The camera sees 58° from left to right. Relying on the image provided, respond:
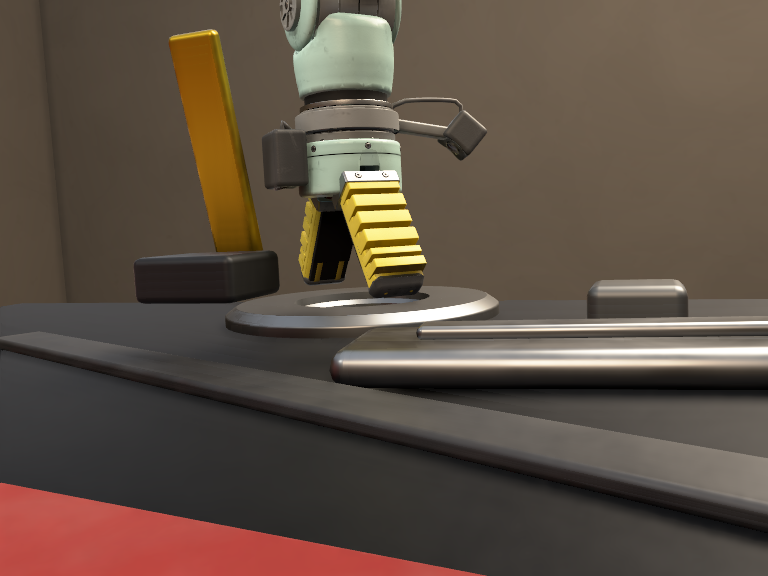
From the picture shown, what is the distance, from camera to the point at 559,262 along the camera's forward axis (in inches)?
87.58

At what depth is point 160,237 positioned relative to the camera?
108.38 inches

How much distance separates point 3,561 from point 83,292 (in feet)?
9.842

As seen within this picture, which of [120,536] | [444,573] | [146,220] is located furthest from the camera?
[146,220]

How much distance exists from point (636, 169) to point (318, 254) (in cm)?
183.5

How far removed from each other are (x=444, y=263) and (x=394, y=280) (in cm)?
196.0

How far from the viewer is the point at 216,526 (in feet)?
0.566

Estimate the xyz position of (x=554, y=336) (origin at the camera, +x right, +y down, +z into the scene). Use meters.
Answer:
(0.084, 0.024, 0.344)

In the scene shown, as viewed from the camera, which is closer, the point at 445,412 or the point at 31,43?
the point at 445,412

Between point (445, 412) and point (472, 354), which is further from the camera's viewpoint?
point (472, 354)

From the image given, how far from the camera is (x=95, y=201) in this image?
2.846 metres

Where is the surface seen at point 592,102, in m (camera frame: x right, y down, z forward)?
(0.643, -0.572, 2.139)

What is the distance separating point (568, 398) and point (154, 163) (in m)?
2.667

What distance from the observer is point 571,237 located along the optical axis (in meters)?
2.203

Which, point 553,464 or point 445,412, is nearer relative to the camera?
point 553,464

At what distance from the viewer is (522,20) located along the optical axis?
218.6 cm

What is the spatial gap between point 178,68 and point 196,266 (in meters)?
0.127

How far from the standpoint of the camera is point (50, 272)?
9.440 ft

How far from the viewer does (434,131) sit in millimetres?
478

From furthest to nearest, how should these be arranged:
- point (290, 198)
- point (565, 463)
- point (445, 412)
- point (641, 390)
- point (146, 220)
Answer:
1. point (146, 220)
2. point (290, 198)
3. point (641, 390)
4. point (445, 412)
5. point (565, 463)

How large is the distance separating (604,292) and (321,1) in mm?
251

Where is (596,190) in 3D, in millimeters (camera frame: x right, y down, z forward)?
(662, -304, 2162)

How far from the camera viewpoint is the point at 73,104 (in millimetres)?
2834
